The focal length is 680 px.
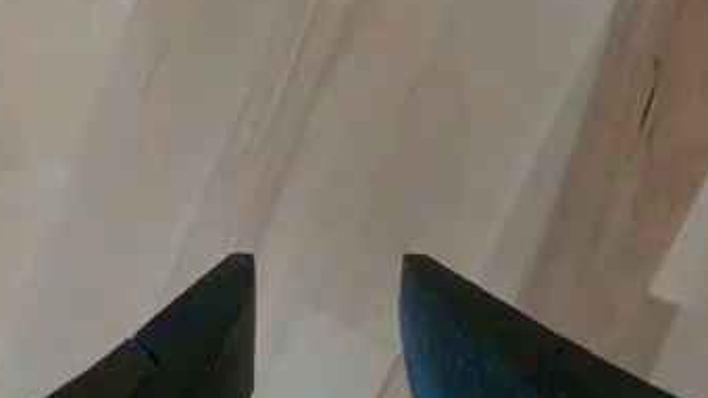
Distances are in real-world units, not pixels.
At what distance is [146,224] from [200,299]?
14.1 centimetres

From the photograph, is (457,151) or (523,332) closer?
(523,332)

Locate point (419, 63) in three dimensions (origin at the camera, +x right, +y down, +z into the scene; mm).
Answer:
(19, -41, 205)

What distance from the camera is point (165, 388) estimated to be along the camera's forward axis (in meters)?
0.062

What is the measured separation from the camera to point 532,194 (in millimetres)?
206

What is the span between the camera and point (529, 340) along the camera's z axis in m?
0.079

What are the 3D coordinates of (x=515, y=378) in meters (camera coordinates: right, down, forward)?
(0.016, 0.018, 0.071)

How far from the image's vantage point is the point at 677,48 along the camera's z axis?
0.199 m

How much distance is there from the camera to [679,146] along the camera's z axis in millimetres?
202

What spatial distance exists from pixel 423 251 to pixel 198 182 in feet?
0.243

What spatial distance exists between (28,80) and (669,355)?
0.716ft

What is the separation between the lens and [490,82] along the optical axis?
0.204 meters

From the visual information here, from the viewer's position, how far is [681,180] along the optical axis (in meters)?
0.203

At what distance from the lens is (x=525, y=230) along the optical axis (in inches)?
8.18

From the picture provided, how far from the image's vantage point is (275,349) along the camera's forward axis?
21.8cm

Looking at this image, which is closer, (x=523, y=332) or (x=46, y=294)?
(x=523, y=332)

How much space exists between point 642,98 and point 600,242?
0.140ft

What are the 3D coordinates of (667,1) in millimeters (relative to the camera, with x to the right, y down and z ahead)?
(87, -56, 198)
